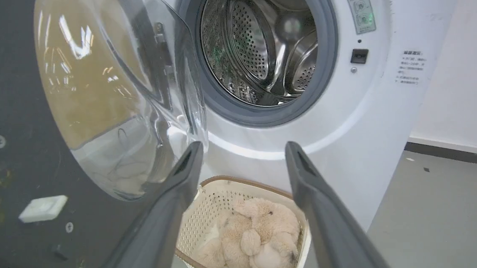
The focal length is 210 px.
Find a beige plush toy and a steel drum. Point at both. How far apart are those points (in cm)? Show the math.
Beige plush toy: at (258, 238), depth ≈ 44.6 cm
Steel drum: at (266, 49), depth ≈ 76.0 cm
Gap in the image plane ≈ 54.7 cm
Depth gap = 76.0 - 44.6 = 31.4 cm
Total distance = √(gap in the image plane² + depth gap²) = √(54.7² + 31.4²) = 63.1 cm
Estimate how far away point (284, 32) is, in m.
0.71
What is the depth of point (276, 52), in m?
0.75
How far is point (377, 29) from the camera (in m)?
0.29
